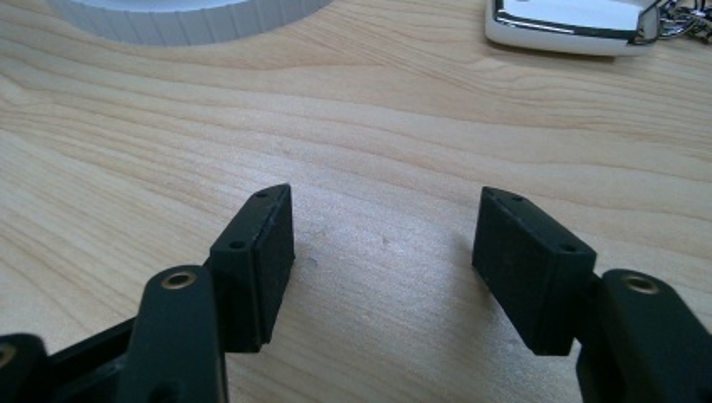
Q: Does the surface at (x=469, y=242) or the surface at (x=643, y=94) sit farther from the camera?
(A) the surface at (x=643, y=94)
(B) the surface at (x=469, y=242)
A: (A)
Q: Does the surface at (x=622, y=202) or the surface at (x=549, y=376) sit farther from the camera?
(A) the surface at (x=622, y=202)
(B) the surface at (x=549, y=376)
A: (A)
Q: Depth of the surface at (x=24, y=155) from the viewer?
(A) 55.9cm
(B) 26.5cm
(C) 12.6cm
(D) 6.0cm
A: (C)
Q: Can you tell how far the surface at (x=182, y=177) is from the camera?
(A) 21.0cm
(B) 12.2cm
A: (B)
